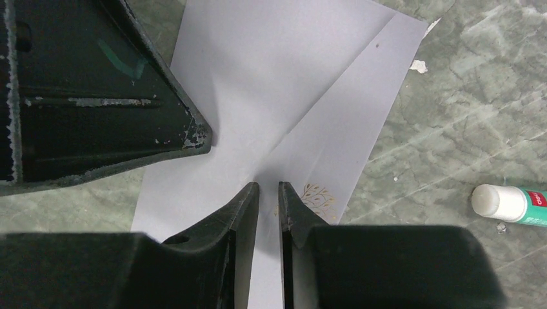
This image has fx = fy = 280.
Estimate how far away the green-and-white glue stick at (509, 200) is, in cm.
15.2
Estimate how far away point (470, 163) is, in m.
0.155
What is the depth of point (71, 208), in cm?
15.6
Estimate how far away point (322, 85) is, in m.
0.140
